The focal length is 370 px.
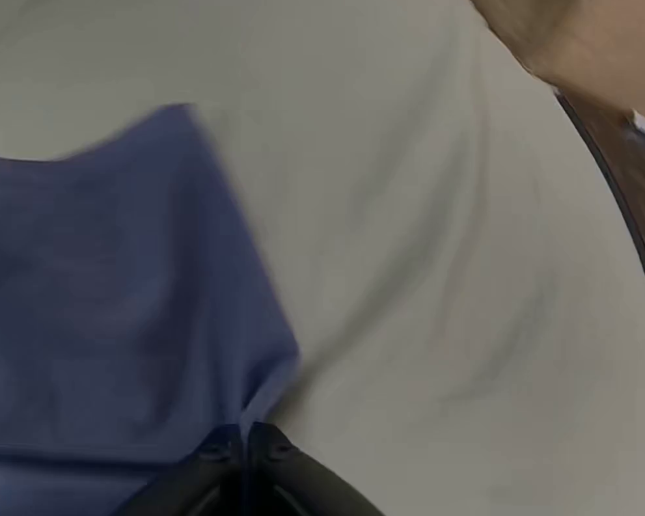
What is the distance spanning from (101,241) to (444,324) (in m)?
0.13

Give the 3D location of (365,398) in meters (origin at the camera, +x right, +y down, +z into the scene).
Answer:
(0.016, 0.047, 0.120)

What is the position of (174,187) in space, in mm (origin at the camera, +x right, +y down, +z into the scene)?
(-54, -27, 129)

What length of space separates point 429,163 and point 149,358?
0.14 metres

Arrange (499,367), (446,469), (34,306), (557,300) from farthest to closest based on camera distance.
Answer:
(557,300), (499,367), (446,469), (34,306)

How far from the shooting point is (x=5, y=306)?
0.09 meters

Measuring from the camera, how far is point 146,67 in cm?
15.1

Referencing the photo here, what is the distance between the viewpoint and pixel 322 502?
0.07 m

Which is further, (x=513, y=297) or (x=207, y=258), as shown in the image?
(x=513, y=297)

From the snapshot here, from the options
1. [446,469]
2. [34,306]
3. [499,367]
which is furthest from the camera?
[499,367]

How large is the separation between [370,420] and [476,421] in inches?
1.82

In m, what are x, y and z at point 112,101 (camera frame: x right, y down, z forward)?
(-0.091, -0.074, 0.139)

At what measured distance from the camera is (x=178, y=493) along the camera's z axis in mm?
65

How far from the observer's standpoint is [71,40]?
0.15 metres

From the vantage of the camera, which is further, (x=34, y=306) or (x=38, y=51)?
(x=38, y=51)

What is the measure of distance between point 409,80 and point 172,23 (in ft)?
0.45

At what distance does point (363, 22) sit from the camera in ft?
0.68

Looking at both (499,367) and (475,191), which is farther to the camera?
(475,191)

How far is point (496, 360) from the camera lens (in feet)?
0.46

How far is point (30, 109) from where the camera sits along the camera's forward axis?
127 millimetres

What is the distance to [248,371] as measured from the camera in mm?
113

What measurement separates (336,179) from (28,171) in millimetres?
127

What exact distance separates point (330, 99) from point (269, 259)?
8.9cm
